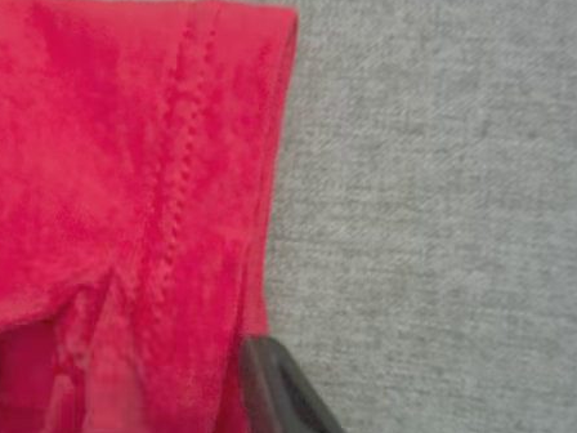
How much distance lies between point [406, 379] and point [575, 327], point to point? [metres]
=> 0.029m
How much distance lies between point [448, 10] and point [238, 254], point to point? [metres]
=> 0.062m
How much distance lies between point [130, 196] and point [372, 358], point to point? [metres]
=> 0.051m
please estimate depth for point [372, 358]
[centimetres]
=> 11.8cm
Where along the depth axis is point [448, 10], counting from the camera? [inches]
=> 5.3in
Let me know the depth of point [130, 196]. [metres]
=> 0.108m
